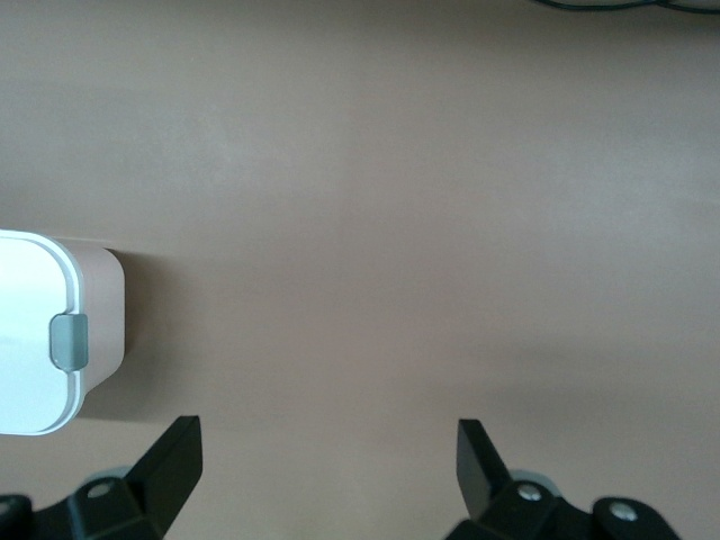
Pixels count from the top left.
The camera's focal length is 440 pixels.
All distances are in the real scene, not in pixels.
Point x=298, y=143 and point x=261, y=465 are 476 mm apart.
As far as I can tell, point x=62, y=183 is 620 mm from the camera.
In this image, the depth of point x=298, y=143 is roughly 606 mm.
